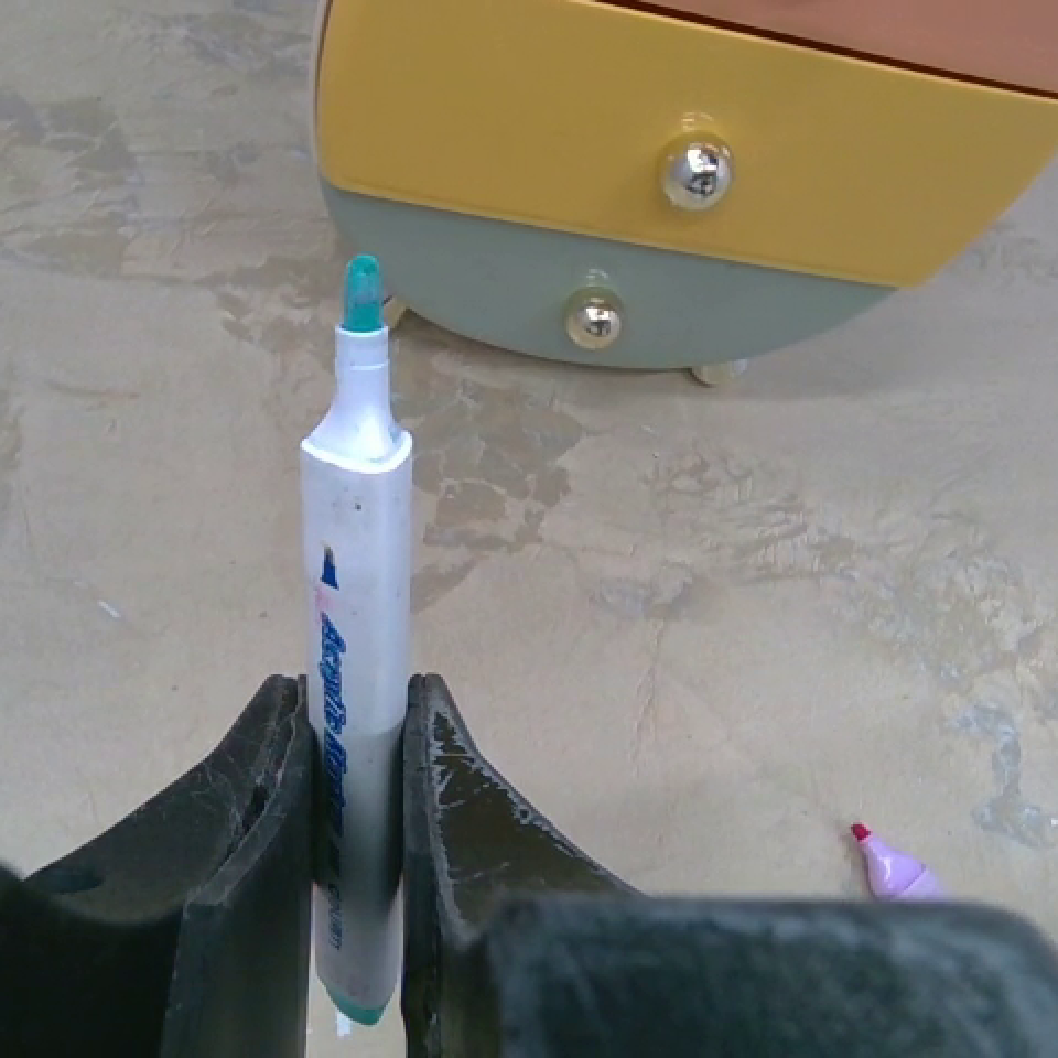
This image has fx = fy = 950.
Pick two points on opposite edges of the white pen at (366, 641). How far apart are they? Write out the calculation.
Physical span ≈ 1.2 cm
Edge pixels: (309, 641), (411, 641)
Span in pixels = 411 - 309 = 102 px
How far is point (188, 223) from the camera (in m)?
0.411
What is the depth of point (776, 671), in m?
0.374
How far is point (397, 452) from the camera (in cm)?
10.2
